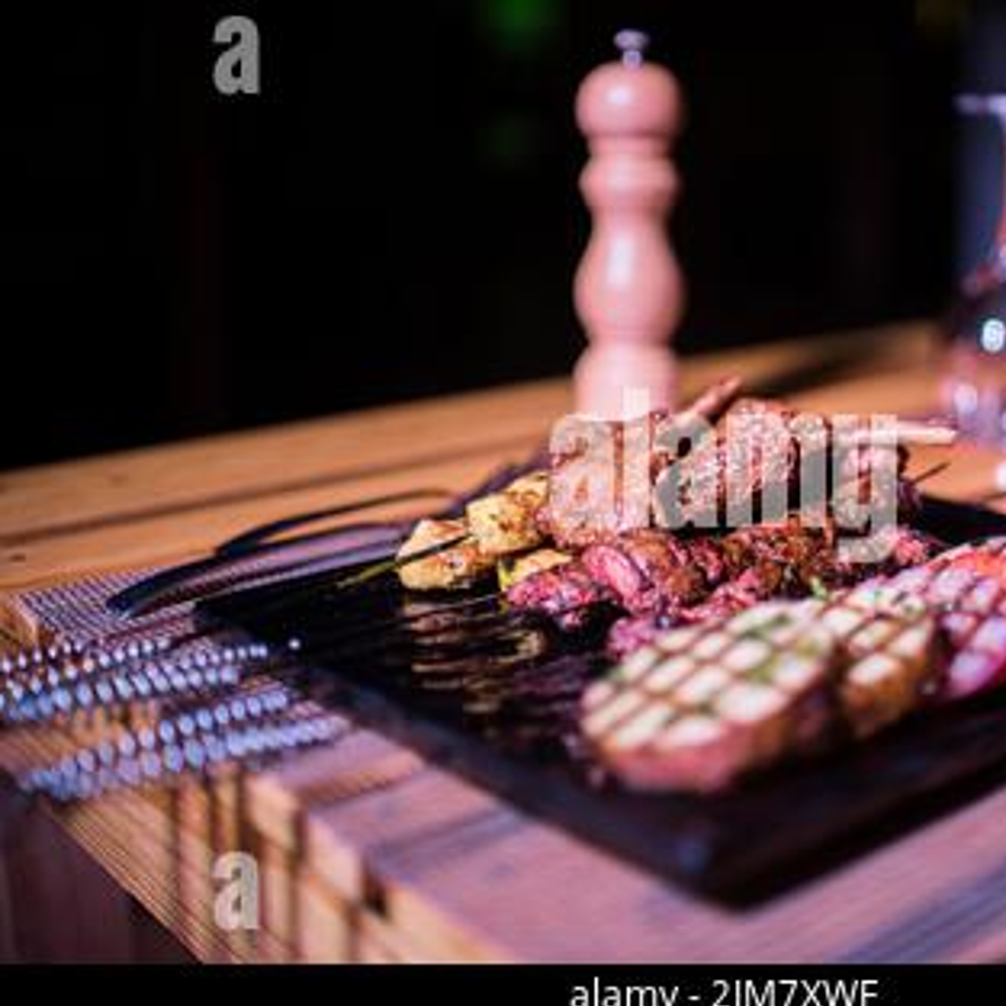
the black slate serving tray at [772, 801] distance from lens = 66 centimeters
the wooden pepper mill at [628, 236] depth estimate = 107 centimeters
depth to the point at [483, 541] = 84 centimeters
shallower of the point at [1001, 769] and the point at [872, 531] = the point at [1001, 769]
